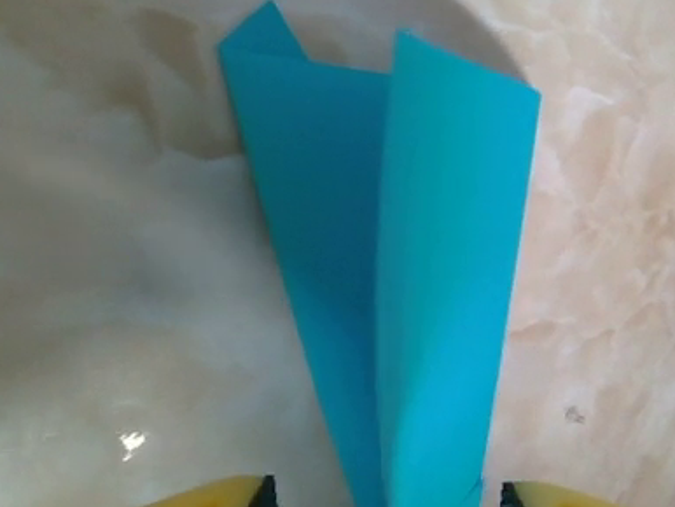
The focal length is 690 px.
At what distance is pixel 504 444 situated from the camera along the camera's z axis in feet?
0.659

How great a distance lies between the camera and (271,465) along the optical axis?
0.477 ft

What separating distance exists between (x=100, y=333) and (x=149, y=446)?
2.5 centimetres

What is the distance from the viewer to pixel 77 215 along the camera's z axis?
4.15 inches

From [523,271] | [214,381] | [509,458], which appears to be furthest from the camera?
[509,458]

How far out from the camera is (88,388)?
11.5 centimetres

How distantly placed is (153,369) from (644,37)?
153 millimetres

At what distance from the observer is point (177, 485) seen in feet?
0.433

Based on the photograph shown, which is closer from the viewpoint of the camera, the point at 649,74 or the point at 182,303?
the point at 182,303

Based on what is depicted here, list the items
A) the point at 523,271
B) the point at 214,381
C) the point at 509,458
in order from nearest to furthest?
the point at 214,381 < the point at 523,271 < the point at 509,458

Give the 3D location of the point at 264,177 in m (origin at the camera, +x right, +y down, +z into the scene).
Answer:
(-0.012, -0.013, 0.122)

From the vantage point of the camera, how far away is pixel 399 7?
13.0 cm

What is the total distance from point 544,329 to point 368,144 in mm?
101

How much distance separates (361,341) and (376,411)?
1.8 cm

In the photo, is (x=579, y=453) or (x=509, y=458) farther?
(x=579, y=453)

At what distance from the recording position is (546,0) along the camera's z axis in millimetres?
154

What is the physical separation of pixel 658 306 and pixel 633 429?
52mm

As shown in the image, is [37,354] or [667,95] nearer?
[37,354]

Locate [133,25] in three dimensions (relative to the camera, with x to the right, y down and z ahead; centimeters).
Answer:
(-2.9, -3.3, 10.2)

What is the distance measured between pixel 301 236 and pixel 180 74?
36mm

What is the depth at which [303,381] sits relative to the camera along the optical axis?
14.4 cm

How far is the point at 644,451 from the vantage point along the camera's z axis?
271mm

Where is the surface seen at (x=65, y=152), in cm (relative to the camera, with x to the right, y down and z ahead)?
(-3.9, -1.4, 10.2)
